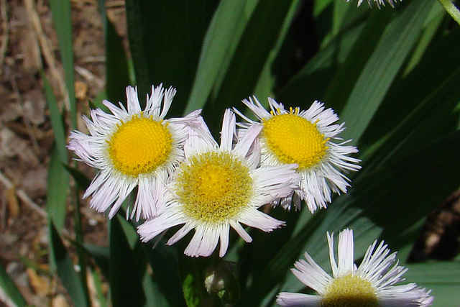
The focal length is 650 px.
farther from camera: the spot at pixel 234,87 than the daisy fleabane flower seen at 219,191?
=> Yes
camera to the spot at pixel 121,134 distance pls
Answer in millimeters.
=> 87 mm
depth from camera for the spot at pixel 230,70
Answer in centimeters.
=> 11.0 cm
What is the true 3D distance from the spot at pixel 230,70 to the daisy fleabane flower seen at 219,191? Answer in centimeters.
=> 3.3 cm
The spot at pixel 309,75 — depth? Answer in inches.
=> 4.5 in
